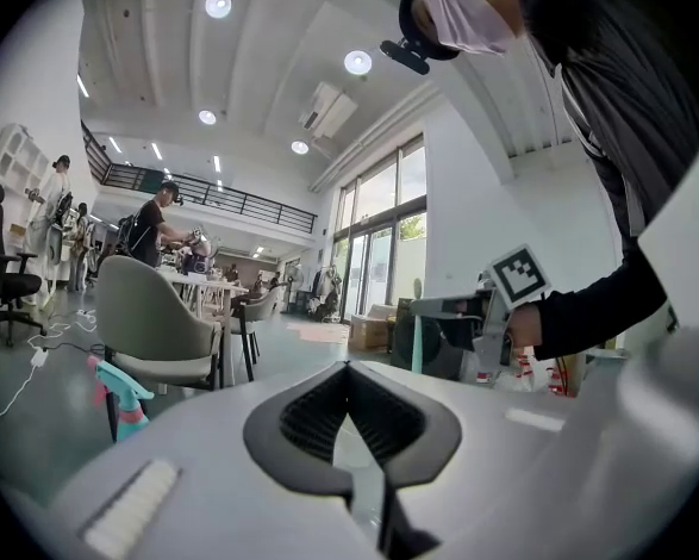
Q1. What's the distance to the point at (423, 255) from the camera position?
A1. 3.1 m.

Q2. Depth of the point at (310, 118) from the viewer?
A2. 3.2 m.

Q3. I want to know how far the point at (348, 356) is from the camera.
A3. 2.3 m.

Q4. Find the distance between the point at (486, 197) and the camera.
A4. 1.9 m.

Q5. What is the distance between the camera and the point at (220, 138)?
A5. 4.1 m.

